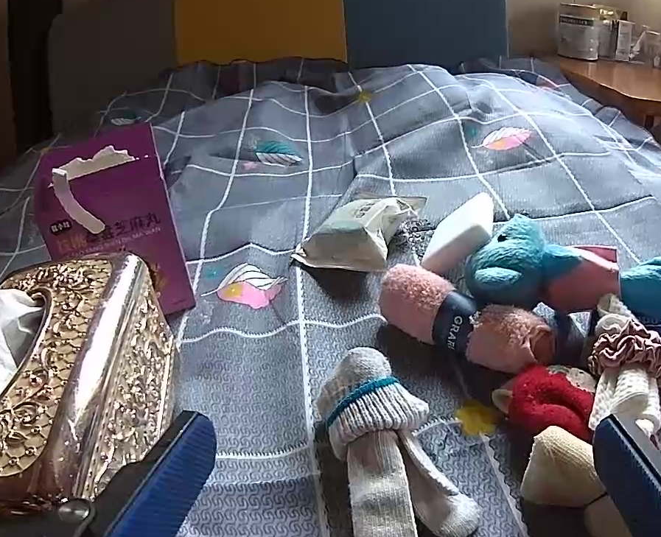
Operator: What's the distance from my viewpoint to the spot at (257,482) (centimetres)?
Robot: Close to 23.6 cm.
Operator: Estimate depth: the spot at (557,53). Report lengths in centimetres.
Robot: That's 115.2 cm.
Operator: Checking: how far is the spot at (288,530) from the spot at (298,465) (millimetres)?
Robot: Best guess: 41 mm.
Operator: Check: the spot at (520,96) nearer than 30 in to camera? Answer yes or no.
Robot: Yes.
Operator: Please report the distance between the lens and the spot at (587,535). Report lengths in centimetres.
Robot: Looks like 17.7 cm.
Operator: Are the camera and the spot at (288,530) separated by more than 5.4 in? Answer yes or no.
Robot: Yes.
